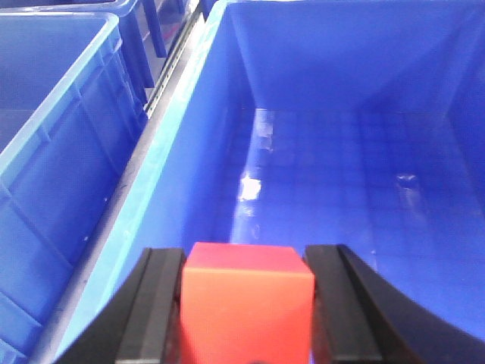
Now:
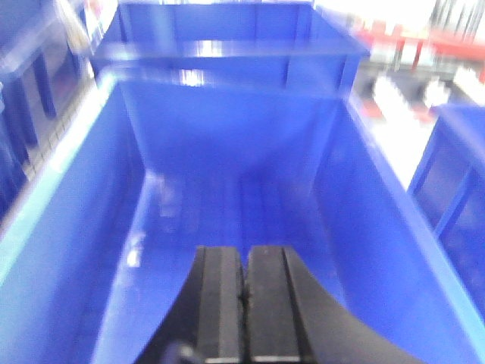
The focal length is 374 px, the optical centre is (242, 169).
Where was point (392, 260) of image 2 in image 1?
out of view
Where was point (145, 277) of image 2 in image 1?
[264, 209]
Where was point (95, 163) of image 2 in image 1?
[211, 93]
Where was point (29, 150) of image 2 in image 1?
[146, 88]
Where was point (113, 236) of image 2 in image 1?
[229, 169]
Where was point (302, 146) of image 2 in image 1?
[438, 66]
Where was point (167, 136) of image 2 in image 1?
[277, 64]
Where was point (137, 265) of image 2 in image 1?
[256, 197]
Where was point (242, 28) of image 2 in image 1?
out of view
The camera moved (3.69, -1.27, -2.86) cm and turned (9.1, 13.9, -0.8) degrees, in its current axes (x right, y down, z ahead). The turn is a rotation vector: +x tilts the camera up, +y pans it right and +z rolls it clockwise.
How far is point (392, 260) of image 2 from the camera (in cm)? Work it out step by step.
Match in image 1: out of view, so can't triangulate
Estimated depth ≈ 36.8 cm
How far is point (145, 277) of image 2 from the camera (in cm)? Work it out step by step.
Match in image 1: (264, 209)
Lens distortion: small
Without the rotation = (264, 209) rotated by (-9.1, -13.9, 0.8) degrees = (171, 272)
Parallax in x = 171 - 145 = 26 px
Pixels from centre = 171 - 242 = -71 px
Depth = (focal length · move right - pixels from centre · move ahead) / parallax = (374 · 3.69 - (-71) · (-2.86)) / 26 = (1380.06 - 203.06) / 26 = 1177 / 26 = 45.3 cm
